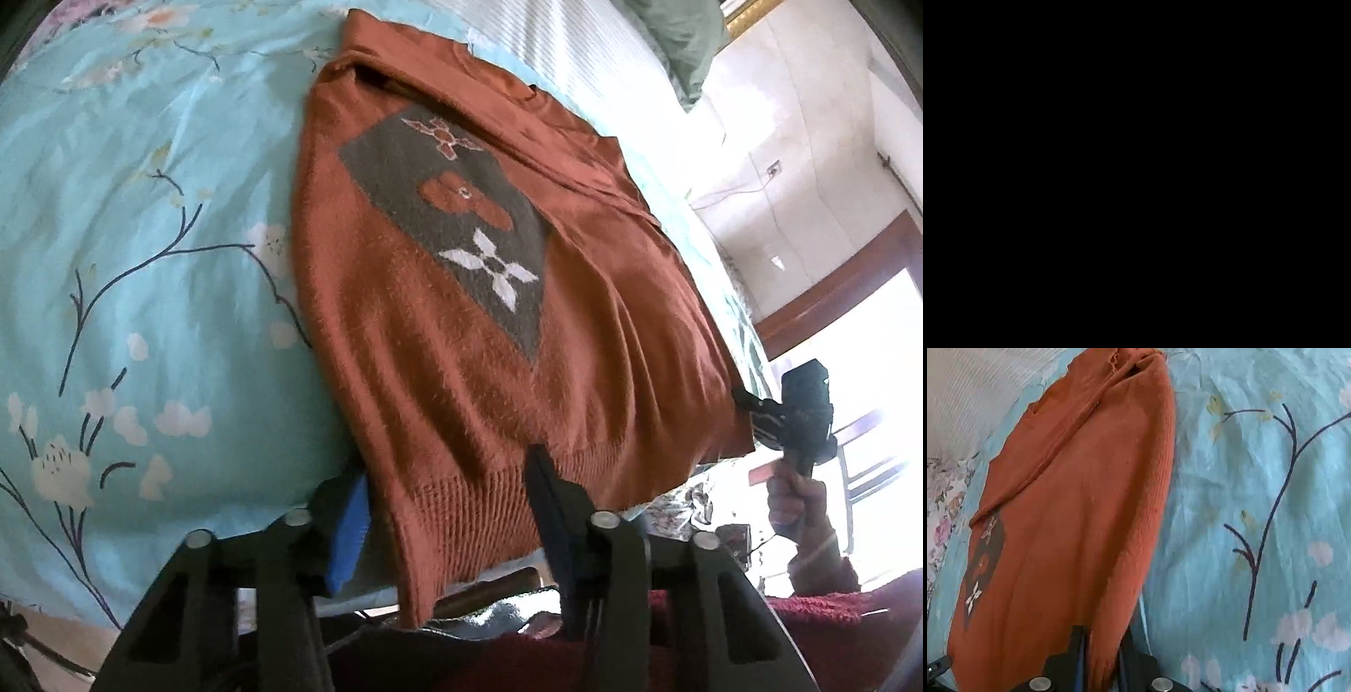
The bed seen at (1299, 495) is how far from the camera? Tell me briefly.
It's about 3.4 in away.
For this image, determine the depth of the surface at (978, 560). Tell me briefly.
The surface at (978, 560) sits about 15.8 in away.
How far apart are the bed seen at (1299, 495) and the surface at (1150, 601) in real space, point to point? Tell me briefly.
My estimate is 2.9 in.
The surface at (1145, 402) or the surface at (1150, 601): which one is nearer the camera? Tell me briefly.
I'd say the surface at (1150, 601).
